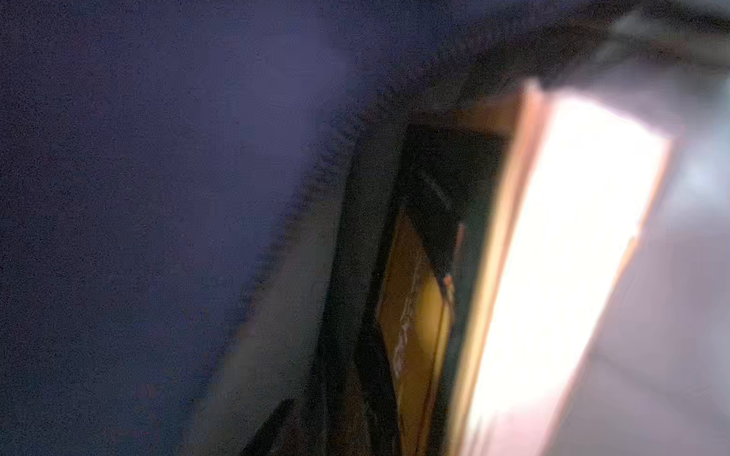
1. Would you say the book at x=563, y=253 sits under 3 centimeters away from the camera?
nope
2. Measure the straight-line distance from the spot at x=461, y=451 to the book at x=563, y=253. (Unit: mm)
I get 36 millimeters.
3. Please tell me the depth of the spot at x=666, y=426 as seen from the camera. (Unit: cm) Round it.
About 10 centimeters.
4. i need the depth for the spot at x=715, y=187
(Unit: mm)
Roughly 98 millimeters.
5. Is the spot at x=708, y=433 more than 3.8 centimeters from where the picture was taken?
yep
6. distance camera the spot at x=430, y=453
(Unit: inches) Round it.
I'd say 2 inches.
